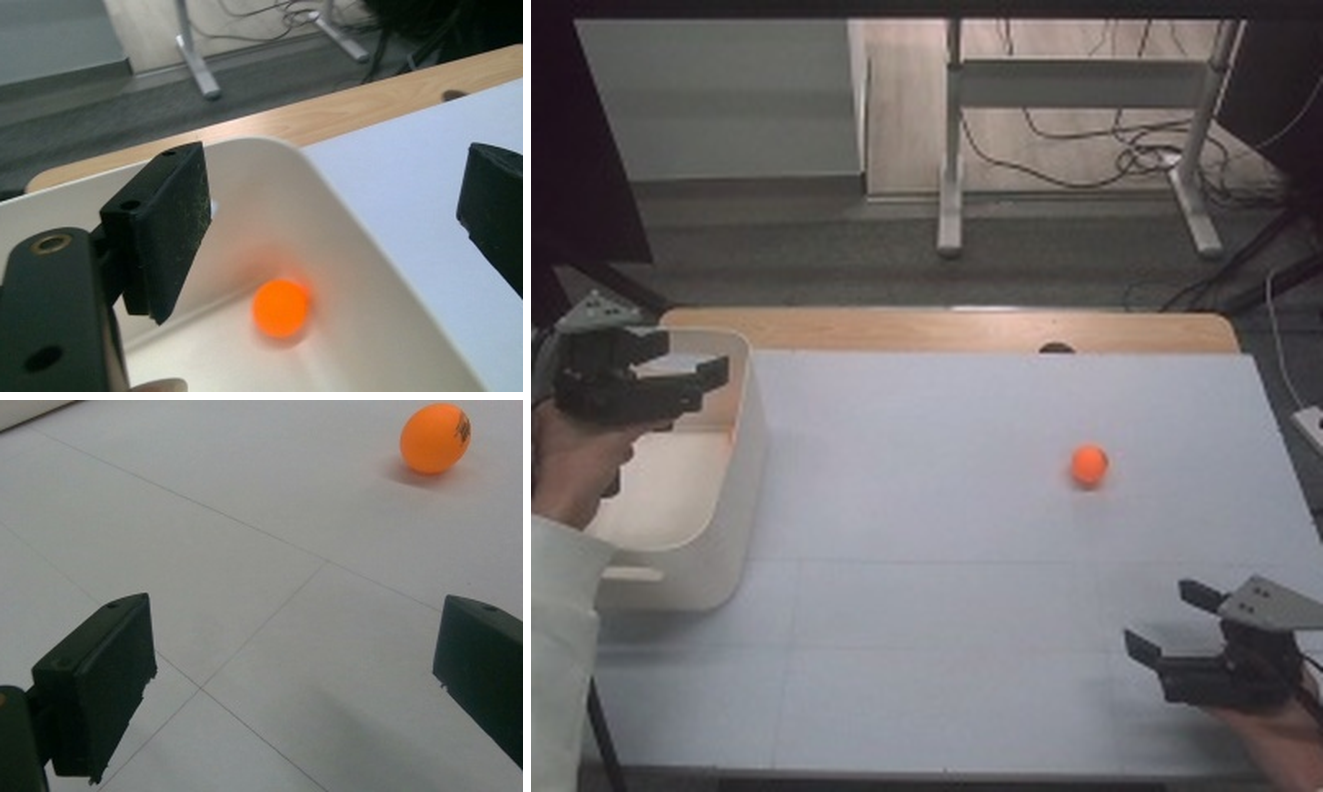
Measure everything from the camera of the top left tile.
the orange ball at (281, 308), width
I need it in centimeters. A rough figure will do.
4

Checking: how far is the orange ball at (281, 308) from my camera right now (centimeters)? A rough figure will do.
26

